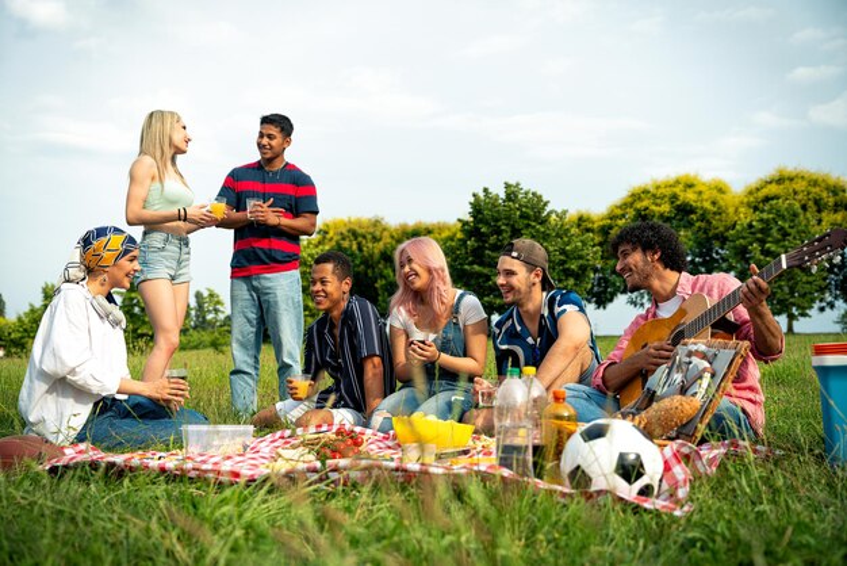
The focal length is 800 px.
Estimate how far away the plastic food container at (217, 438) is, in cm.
448.4
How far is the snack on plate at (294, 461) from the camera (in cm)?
403.5
